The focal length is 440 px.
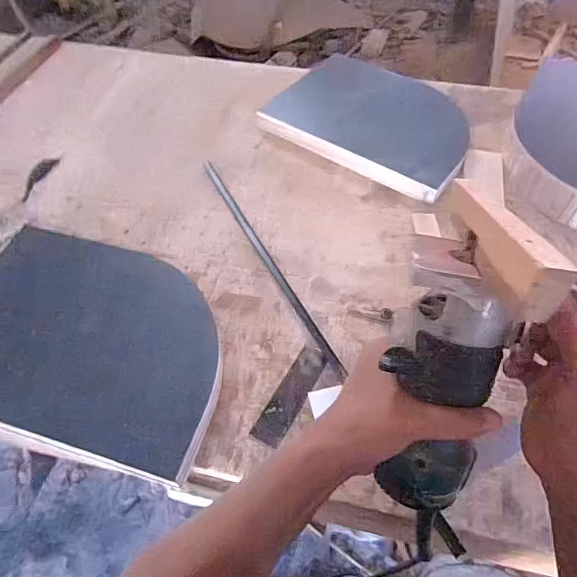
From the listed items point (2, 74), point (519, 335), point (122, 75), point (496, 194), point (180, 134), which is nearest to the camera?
point (519, 335)

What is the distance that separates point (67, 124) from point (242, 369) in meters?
0.97

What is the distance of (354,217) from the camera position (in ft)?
3.42

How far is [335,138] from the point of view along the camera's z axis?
118.5cm

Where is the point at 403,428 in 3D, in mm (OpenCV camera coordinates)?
(84, 102, 319)

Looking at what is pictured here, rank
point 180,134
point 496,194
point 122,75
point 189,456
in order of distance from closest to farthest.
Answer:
point 189,456, point 496,194, point 180,134, point 122,75

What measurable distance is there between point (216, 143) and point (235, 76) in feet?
1.06

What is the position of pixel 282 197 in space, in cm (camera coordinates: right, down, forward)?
(-1.5, -22.5, 107.7)

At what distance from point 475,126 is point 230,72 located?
0.77 metres

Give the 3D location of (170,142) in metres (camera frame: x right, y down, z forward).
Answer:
(-0.333, -0.411, 1.230)

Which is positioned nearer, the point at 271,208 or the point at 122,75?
the point at 271,208

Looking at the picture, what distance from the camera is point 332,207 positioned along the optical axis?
1.06 metres

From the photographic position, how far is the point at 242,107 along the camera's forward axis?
1.28 meters

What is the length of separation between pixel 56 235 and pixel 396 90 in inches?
36.89

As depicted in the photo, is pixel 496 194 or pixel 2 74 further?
pixel 2 74

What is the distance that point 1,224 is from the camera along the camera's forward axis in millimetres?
1035

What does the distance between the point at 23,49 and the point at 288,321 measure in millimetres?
1585

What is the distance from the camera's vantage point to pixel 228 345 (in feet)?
2.71

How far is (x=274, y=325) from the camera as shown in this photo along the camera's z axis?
0.86 metres

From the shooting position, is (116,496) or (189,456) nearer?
(189,456)

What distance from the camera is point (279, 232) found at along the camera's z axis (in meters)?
1.00

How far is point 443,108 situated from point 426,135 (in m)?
0.09

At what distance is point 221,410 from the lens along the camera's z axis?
2.470 feet
